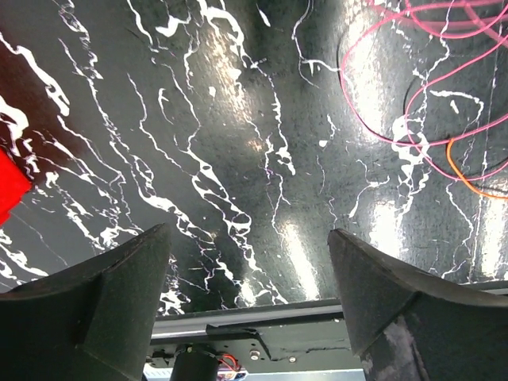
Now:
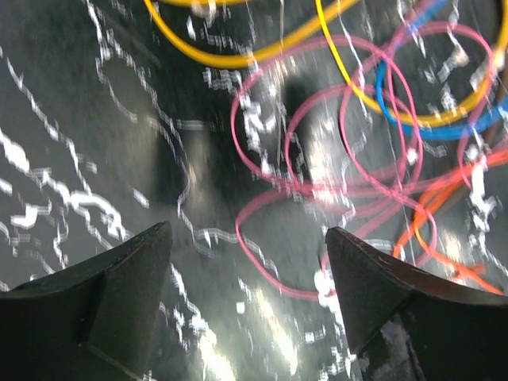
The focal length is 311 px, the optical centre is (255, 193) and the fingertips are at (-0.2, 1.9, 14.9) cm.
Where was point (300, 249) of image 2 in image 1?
[390, 86]
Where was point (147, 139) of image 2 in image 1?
out of view
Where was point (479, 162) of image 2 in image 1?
out of view
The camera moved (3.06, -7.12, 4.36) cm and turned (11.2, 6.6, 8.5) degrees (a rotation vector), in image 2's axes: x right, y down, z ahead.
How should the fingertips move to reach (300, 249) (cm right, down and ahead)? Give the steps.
Same point in image 1: (390, 86)
Lens distortion: small
Corrected for the turn = (390, 86) rotated by (-11.2, -6.6, -8.5) degrees = (333, 139)
Shift in y = 139 - 249 = -110 px
Pixels from centre = 139 - 193 = -54 px
Depth = (focal length * move down - pixels from centre * move ahead) / shift = (311 * (-7.12) - (-54) * 4.36) / (-110) = (-2214.32 - (-235.44)) / (-110) = -1978.88 / (-110) = 18.0 cm
Right of the camera = (x - centre x) * depth / focal length = (300 - 255) * 18.0 / 311 = 2.6 cm
Down from the camera = (y - centre y) * depth / focal length = (249 - 193) * 18.0 / 311 = 3.2 cm
Offset = (right, down, depth) - fingertips = (2.6, 3.2, 18.0) - (-0.2, 1.9, 14.9) = (2.8, 1.3, 3.1) cm
Would closing now pinch that exact spot? no
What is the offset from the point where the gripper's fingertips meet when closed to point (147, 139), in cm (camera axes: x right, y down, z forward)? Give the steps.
Same point in image 1: out of view, so can't triangulate
Depth ≈ 14.9 cm
Right of the camera = (x - centre x) * depth / focal length = (147 - 255) * 14.9 / 311 = -5.2 cm
Down from the camera = (y - centre y) * depth / focal length = (139 - 193) * 14.9 / 311 = -2.6 cm
Offset = (right, down, depth) - fingertips = (-5.2, -2.6, 14.9) - (-0.2, 1.9, 14.9) = (-5.0, -4.5, 0.0) cm
Would closing now pinch that exact spot? no
